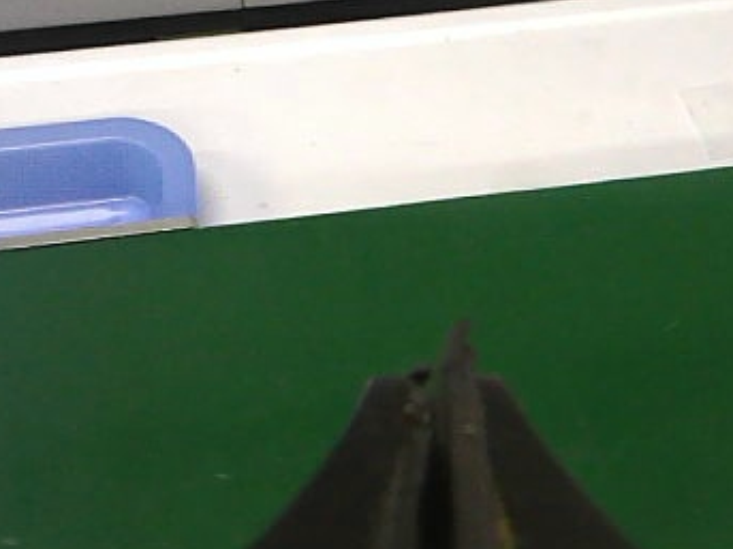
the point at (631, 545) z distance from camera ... 3 inches
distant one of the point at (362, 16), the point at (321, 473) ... the point at (362, 16)
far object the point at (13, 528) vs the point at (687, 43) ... the point at (687, 43)
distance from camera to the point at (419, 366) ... 14 inches
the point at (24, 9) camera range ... 21 inches
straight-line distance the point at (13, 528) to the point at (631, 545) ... 11 inches
